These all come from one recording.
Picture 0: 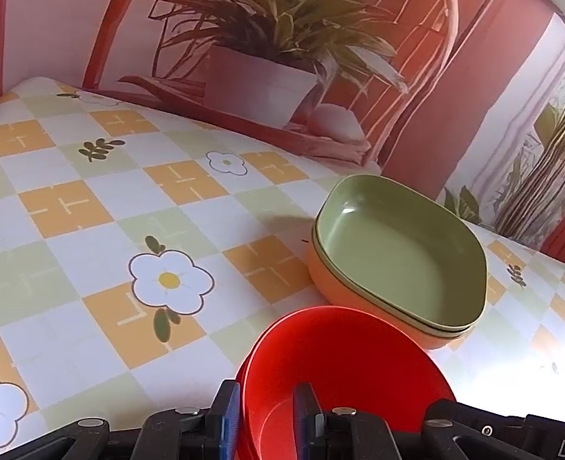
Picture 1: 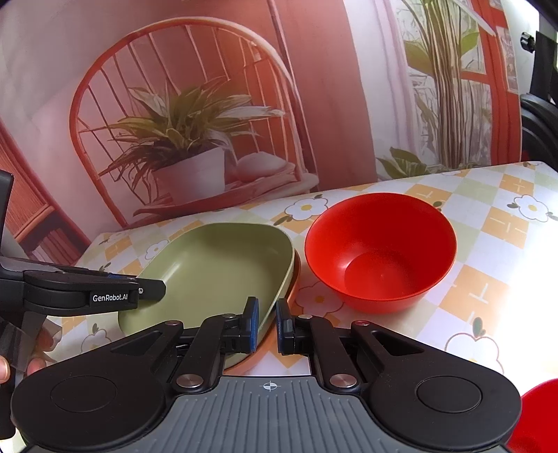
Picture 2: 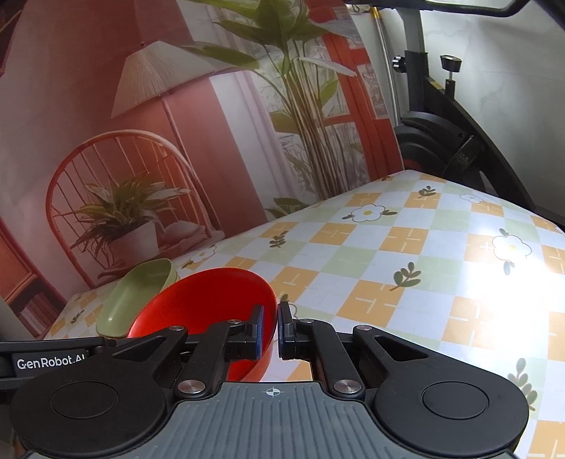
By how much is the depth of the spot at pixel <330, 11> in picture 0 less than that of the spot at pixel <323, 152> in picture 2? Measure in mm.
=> 141
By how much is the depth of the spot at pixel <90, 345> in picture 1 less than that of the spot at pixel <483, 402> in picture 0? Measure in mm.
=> 59
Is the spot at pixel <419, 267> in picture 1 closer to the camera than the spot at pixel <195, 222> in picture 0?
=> yep
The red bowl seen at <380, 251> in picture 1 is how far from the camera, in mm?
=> 228
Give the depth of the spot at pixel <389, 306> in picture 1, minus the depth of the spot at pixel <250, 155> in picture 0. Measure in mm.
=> -304
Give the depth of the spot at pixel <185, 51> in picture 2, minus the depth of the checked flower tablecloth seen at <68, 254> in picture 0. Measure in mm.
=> 181
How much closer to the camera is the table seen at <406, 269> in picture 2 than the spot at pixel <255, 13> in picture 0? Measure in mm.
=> 193
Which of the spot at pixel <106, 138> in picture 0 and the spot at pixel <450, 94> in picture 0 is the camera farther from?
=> spot at pixel <450, 94> in picture 0
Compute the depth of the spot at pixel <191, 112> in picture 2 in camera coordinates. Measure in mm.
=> 508
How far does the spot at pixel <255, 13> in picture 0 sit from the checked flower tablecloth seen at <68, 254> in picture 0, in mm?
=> 355
